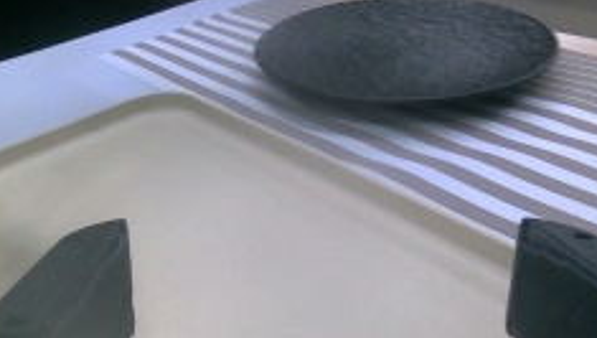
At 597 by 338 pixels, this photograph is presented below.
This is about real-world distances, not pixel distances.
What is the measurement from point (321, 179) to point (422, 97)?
0.09 metres

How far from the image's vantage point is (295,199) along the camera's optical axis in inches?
10.92

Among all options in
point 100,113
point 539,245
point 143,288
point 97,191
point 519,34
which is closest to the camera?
point 539,245

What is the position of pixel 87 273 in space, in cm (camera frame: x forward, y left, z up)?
(7.6, 3.0, -1.5)

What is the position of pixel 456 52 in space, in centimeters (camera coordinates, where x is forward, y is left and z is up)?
(41.4, -11.3, 8.4)

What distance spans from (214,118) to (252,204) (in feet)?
0.31

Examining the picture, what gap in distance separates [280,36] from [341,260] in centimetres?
24.7

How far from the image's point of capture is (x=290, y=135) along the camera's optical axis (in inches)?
13.38

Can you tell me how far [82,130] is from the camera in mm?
351

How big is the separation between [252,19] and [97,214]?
0.31 m

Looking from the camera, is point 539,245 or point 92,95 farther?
point 92,95

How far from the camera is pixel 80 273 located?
2.98 inches

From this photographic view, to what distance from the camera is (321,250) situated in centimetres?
24.4

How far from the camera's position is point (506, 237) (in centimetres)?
24.7

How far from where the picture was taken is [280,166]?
0.30m

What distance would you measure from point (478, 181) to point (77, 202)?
21.0 cm

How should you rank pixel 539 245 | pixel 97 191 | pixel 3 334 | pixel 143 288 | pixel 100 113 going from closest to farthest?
pixel 3 334
pixel 539 245
pixel 143 288
pixel 97 191
pixel 100 113

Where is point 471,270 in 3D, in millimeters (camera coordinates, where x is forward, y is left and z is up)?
(226, -70, -42)

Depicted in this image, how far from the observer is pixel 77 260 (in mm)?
79

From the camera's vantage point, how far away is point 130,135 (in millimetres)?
350

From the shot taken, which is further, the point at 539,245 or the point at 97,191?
the point at 97,191

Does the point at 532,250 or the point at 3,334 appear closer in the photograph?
the point at 3,334

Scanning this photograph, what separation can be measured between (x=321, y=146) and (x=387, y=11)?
0.20 meters
